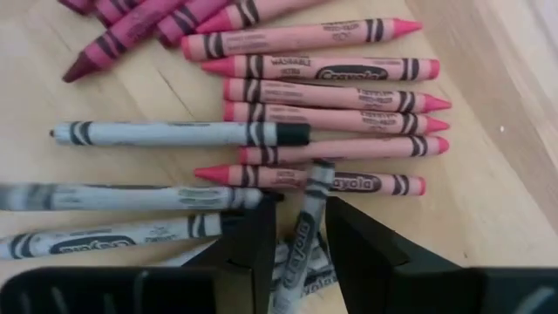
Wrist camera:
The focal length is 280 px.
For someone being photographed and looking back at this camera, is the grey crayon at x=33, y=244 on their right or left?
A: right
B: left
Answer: A
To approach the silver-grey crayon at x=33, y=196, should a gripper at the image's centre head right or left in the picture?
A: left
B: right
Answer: A
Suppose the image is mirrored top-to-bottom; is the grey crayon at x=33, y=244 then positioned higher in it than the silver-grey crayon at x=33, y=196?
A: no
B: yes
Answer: B
